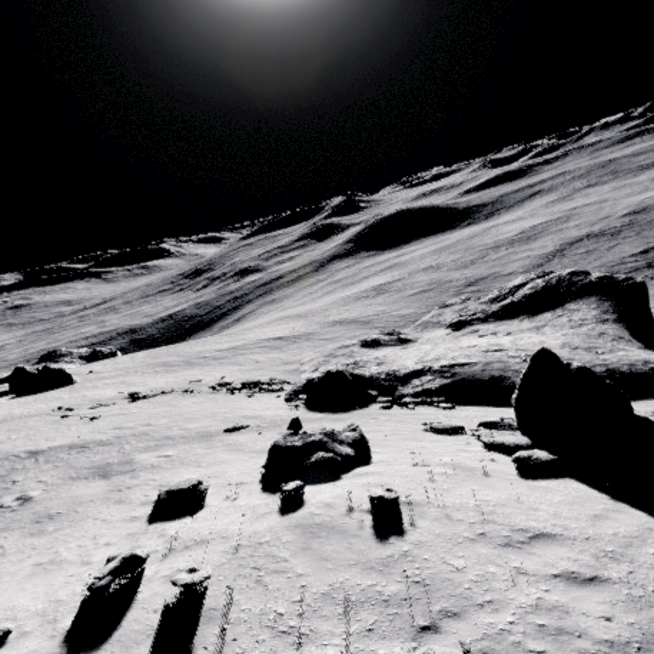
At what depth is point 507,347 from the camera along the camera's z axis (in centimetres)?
2772

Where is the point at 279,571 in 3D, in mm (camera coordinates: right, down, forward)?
(-720, 3754, 6639)

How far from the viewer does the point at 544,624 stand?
514 cm

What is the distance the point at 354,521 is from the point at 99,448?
15.1 metres

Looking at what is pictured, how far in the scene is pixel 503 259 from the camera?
73.4 metres

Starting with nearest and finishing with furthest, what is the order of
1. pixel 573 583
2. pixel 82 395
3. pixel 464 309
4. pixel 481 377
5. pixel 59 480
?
pixel 573 583 → pixel 59 480 → pixel 481 377 → pixel 82 395 → pixel 464 309

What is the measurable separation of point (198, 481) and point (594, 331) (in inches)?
1080

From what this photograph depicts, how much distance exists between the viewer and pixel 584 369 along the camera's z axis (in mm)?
10932

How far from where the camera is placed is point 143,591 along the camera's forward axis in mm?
6617

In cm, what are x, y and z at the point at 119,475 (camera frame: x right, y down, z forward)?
(-693, 502, 1459)

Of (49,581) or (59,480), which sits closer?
(49,581)

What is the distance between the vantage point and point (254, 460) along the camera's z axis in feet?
44.2

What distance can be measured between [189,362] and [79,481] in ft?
112

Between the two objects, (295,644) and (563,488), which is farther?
(563,488)

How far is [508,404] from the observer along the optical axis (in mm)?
21948

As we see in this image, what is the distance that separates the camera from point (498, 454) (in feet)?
37.7

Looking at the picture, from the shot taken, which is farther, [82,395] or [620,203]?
[620,203]

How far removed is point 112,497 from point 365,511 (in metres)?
8.46

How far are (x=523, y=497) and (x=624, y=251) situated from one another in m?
59.9

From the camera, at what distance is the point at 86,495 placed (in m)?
13.2

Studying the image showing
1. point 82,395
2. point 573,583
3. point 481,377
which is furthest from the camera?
point 82,395

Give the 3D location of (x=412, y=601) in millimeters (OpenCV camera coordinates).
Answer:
(1117, 3601, 5718)

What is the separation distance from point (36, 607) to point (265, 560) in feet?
13.0
